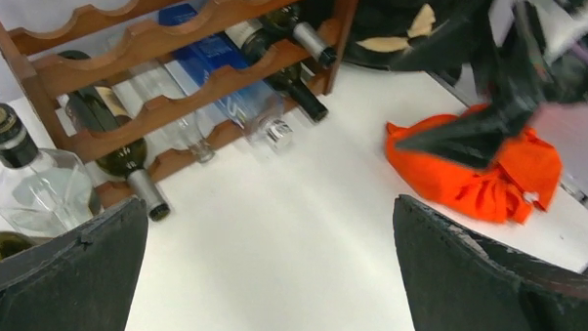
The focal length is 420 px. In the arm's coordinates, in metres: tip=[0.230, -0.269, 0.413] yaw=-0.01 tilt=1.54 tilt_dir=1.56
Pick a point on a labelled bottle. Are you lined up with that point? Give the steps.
Labelled bottle: pixel (44, 197)
Going straight down, the gripper lands: below the picture
Gap right in the picture: about -0.181 m
Gap up in the picture: about 0.118 m
Picture right, in the arm's axes = (cos(yaw), sin(yaw)) = (cos(-0.01), sin(-0.01)) = (1.000, -0.010)
Picture up, in the arm's axes = (-sin(yaw), cos(yaw)) = (0.010, 1.000)
Move = gap right * picture right + gap up * picture up = -0.181 * (1.000, -0.010) + 0.118 * (0.010, 1.000) = (-0.180, 0.120) m
Target = tip + move = (0.230, -0.269) + (-0.180, 0.120) = (0.050, -0.149) m
Length of the move = sqrt((-0.180)^2 + 0.120^2) = 0.216 m
Lined up (within 0.02 m)? 0.216 >= 0.02, so no
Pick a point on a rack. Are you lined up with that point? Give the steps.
Rack: pixel (50, 75)
Going straight down, the gripper lands: below the picture
Gap right in the picture: about -0.184 m
Gap up in the picture: about 0.208 m
Picture right, in the arm's axes = (cos(yaw), sin(yaw)) = (cos(-0.01), sin(-0.01)) = (1.000, -0.010)
Picture up, in the arm's axes = (-sin(yaw), cos(yaw)) = (0.010, 1.000)
Move = gap right * picture right + gap up * picture up = -0.184 * (1.000, -0.010) + 0.208 * (0.010, 1.000) = (-0.182, 0.210) m
Target = tip + move = (0.230, -0.269) + (-0.182, 0.210) = (0.048, -0.059) m
Length of the move = sqrt((-0.182)^2 + 0.210^2) = 0.278 m
Lined up (within 0.02 m)? 0.278 >= 0.02, so no
